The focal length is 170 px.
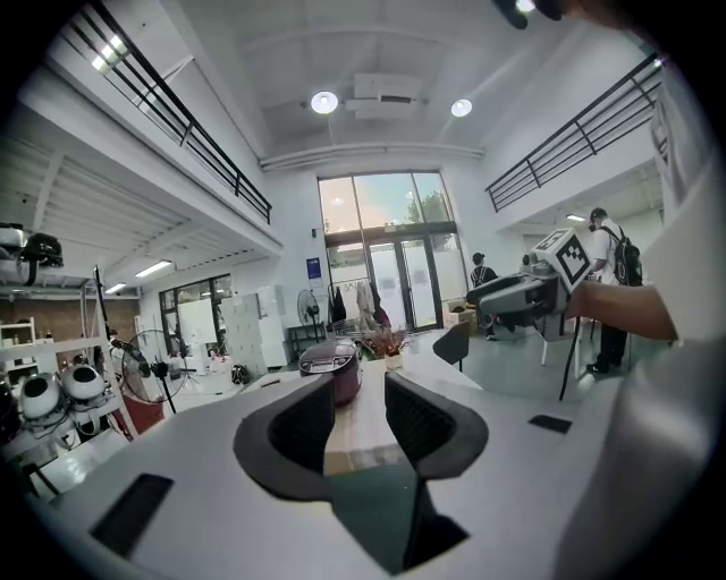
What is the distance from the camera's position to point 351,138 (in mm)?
3589

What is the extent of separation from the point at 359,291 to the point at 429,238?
240.9 centimetres

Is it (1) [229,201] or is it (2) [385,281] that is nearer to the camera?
(1) [229,201]

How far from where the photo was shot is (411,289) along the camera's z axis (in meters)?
4.164

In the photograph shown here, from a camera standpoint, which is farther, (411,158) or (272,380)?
(411,158)

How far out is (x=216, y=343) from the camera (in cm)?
374.4

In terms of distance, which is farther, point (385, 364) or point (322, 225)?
point (322, 225)

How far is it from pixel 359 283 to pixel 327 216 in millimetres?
1951

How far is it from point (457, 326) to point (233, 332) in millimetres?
4121

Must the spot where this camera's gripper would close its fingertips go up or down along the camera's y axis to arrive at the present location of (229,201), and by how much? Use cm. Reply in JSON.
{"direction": "up", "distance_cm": 126.7}

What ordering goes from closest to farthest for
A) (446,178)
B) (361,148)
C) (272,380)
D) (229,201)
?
(272,380) → (229,201) → (361,148) → (446,178)

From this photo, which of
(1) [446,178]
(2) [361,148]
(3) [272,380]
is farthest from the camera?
(1) [446,178]

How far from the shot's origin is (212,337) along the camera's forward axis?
12.299 ft

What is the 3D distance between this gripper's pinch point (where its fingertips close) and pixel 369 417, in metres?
0.614

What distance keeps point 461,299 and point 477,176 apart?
3960mm

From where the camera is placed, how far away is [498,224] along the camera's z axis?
3975 millimetres

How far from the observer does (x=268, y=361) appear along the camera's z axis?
10.477ft

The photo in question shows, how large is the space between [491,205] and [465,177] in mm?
1167

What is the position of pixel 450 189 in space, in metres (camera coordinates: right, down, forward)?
(2.619, -2.891, 4.103)

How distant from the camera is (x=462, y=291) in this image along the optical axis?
4236 mm

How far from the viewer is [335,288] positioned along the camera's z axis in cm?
387.3

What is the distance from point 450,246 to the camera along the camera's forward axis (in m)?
4.280

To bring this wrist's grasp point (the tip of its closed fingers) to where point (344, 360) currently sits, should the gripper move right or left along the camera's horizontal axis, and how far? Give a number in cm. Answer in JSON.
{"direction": "left", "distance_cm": 6.3}

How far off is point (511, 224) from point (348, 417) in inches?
222.25

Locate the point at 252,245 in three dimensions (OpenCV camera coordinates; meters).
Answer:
(-1.911, -0.830, 2.746)

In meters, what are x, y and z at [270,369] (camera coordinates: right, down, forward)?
(-1.885, 1.693, 3.250)

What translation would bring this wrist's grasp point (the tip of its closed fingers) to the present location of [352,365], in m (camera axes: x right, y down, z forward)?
(-0.033, 0.240, 0.533)
